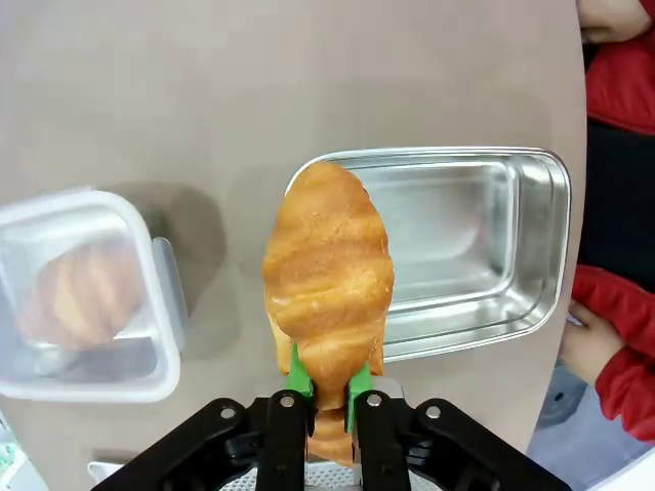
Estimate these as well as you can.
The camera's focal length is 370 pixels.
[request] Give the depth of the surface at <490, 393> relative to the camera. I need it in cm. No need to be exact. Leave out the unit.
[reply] 31
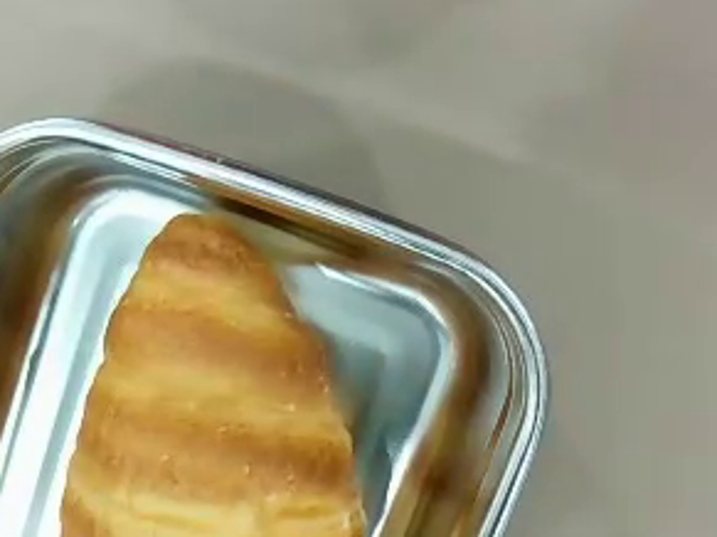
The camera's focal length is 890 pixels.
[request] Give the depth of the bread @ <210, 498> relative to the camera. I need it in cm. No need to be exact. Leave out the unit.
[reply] 18
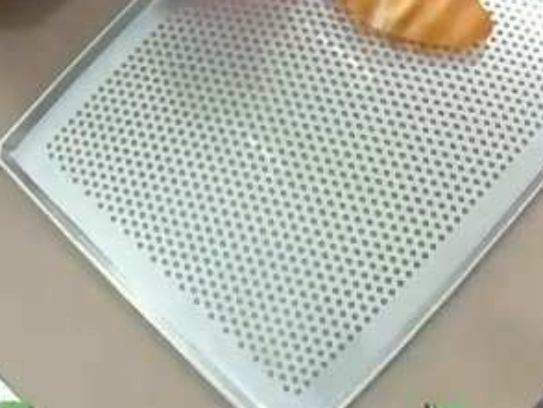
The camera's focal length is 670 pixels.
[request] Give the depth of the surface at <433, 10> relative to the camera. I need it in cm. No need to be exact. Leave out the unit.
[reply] 43
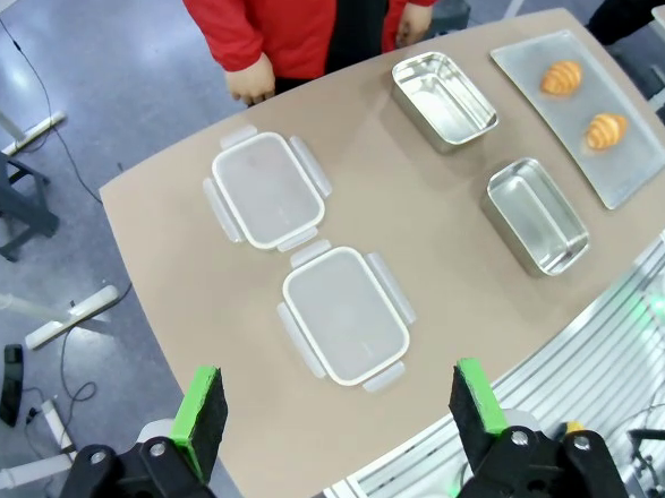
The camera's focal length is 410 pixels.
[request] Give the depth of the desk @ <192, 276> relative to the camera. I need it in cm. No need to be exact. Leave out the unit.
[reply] 60
